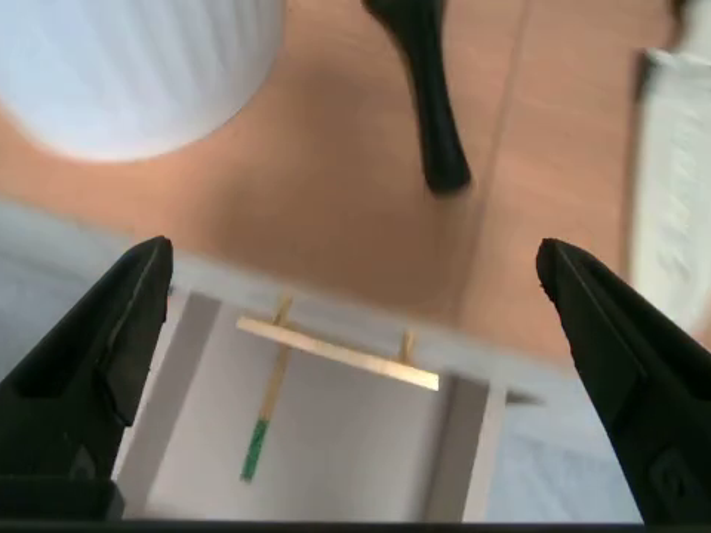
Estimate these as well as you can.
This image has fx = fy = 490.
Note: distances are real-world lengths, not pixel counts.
the point at (379, 225) / the point at (67, 45) distance: 16.4 centimeters.
the point at (117, 159) distance from the point at (440, 187): 17.6 centimeters.
sensor-to-point at (399, 205) distance: 26.9 centimeters.
Distance (the point at (479, 304), the point at (545, 314)): 3.7 centimeters.
depth reading for the point at (545, 314): 26.3 centimeters.
the point at (440, 187) depth (from camera): 26.6 centimeters.
